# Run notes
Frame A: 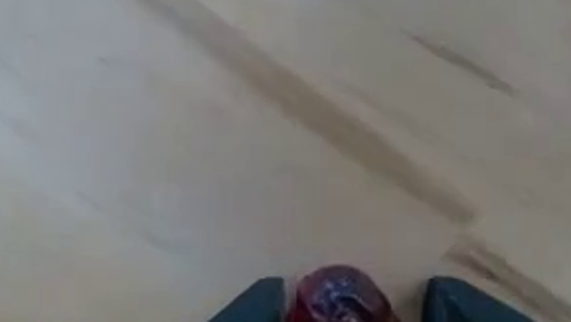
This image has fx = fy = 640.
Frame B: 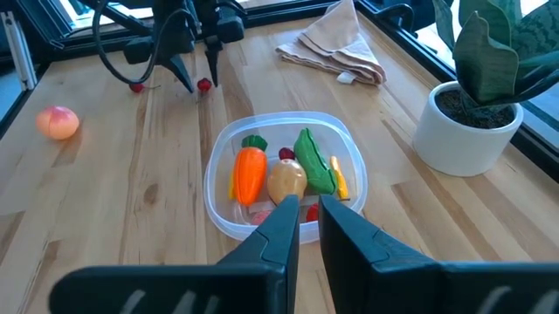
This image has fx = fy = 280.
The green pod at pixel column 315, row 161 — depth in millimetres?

~336 mm

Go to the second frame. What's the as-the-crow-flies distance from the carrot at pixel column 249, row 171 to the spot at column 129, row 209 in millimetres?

~163 mm

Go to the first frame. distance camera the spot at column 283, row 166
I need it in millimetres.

~103 mm

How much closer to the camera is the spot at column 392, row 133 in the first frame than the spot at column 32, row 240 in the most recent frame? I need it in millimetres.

232 mm

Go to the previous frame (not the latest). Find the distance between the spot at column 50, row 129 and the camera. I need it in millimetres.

~106 mm

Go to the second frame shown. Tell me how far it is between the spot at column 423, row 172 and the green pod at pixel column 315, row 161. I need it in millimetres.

~148 mm

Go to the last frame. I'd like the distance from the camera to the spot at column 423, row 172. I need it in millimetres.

~368 mm

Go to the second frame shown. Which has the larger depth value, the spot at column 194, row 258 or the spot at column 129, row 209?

the spot at column 129, row 209

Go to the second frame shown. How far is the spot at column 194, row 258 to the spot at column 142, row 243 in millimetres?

~67 mm

